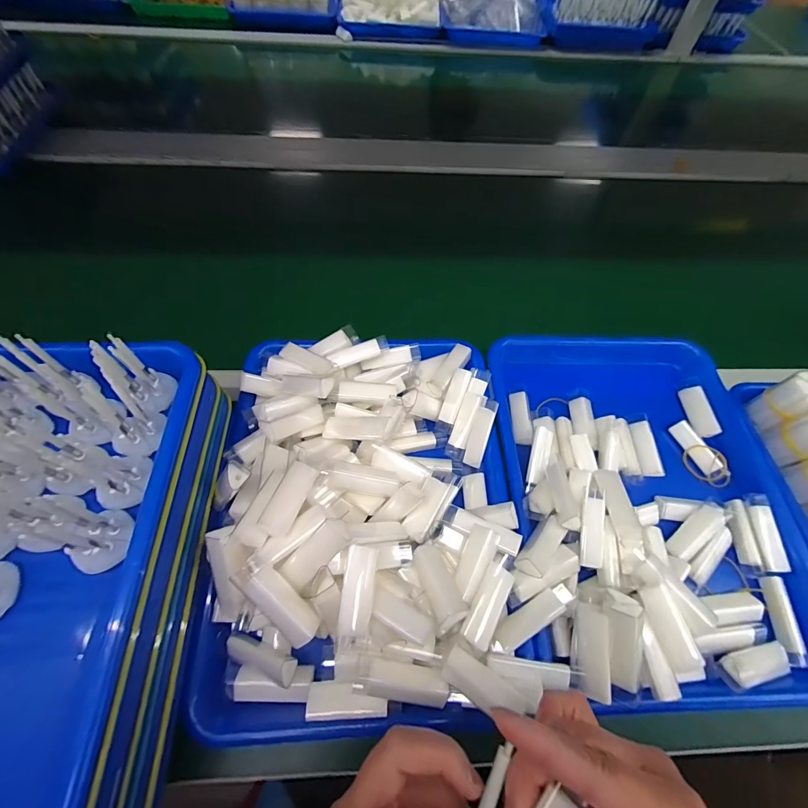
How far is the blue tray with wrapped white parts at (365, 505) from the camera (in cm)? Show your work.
Endpoints: (344, 330), (344, 735)
True span ~ 33.5 cm
Span in the image = 735 - 330 = 405 px
Focal length ~ 380 px
Distance = focal length * true span / span in the image = 380 * 33.5 / 405 = 31.4 cm
